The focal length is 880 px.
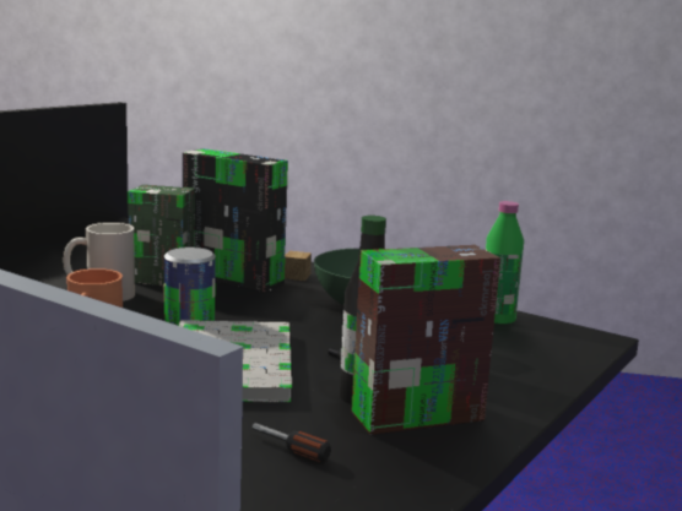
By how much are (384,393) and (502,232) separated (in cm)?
46.4

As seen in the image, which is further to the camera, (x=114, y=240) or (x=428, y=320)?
(x=114, y=240)

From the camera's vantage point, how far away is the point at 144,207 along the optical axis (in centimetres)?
146.5

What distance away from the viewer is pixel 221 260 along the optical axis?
4.977 feet

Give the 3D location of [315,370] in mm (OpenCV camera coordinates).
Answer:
(-34, 155, 1175)

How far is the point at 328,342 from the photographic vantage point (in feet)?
4.19

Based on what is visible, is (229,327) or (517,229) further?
(517,229)

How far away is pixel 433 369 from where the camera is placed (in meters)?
1.01

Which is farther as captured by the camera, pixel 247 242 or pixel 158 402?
pixel 247 242

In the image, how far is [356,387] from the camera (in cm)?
103.6

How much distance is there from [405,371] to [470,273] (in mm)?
134

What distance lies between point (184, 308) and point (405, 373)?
0.42 m

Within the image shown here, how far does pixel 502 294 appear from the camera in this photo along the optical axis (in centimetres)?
138.2

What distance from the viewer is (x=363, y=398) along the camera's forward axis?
1015mm

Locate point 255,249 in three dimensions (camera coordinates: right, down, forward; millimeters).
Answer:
(-144, -10, 1477)

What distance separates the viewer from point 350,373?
3.511 ft

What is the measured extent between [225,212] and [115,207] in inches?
20.95
